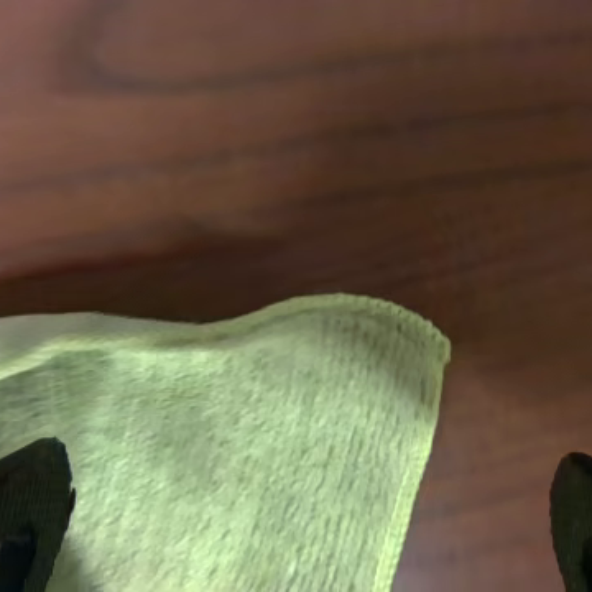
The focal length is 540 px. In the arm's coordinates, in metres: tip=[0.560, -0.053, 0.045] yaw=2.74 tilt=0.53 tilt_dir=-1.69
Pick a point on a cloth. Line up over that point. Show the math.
Cloth: pixel (242, 426)
Going straight down, the gripper lands at: (338, 439)
Offset right in the picture ≈ -0.026 m
Offset up in the picture ≈ 0.003 m
Picture right, in the arm's axes = (cos(yaw), sin(yaw)) = (cos(2.74), sin(2.74)) = (-0.920, 0.391)
Picture up, in the arm's axes = (-sin(yaw), cos(yaw)) = (-0.391, -0.920)
Move = offset right · picture right + offset up · picture up = -0.026 · (-0.920, 0.391) + 0.003 · (-0.391, -0.920) = (0.023, -0.013) m
Target = tip + move = (0.560, -0.053) + (0.023, -0.013) = (0.583, -0.066) m
Length of the move = √(0.023² + (-0.013)²) = 0.026 m
Lined up already (within 0.02 m)? 0.026 ≥ 0.02, so no
